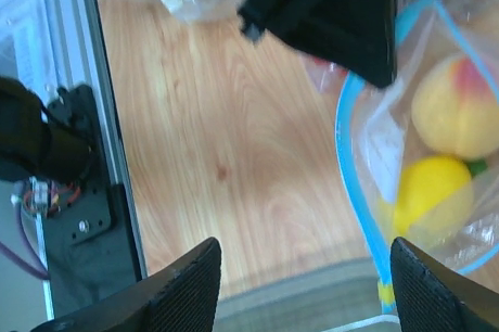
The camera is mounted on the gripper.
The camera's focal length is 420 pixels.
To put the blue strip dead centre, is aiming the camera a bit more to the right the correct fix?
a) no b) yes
b
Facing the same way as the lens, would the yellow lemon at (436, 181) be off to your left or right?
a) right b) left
a
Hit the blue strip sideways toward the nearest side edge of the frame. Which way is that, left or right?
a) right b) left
a
